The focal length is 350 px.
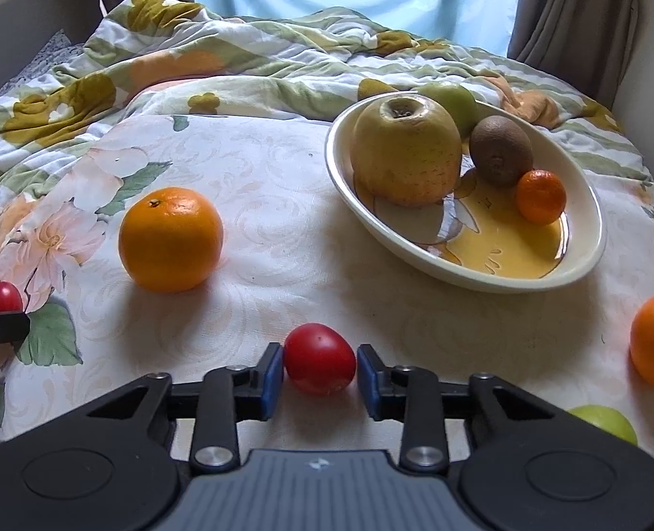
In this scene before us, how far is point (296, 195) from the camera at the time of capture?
235 mm

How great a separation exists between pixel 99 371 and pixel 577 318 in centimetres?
27.5

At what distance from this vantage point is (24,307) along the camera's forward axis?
173mm

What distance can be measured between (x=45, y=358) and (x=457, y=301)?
23.8 centimetres

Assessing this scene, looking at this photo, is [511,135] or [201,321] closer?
[201,321]

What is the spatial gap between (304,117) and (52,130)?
61.1 centimetres

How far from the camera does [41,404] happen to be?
0.138 meters

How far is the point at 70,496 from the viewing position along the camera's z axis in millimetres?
37

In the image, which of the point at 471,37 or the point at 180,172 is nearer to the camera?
the point at 180,172

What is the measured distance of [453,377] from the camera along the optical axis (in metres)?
0.161

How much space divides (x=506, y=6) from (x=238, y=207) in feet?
4.800

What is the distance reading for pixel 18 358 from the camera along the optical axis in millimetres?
152

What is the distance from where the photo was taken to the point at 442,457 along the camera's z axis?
5.7 cm

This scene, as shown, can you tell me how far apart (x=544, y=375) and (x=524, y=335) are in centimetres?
2.6

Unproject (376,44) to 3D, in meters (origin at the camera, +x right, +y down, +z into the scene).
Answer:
(0.144, -0.632, 0.883)

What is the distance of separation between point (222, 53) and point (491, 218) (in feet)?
2.482

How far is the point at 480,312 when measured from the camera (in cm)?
18.3

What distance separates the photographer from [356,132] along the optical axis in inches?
8.06

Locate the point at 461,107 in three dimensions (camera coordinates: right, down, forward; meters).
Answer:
(0.098, -0.115, 0.230)

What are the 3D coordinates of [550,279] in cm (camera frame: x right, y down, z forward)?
(11.3, 0.7, 15.6)

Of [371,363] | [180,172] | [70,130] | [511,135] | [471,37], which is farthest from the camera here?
[471,37]

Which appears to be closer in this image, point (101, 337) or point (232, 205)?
point (101, 337)

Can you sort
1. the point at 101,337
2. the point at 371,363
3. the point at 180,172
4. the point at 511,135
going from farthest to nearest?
the point at 180,172 → the point at 511,135 → the point at 101,337 → the point at 371,363
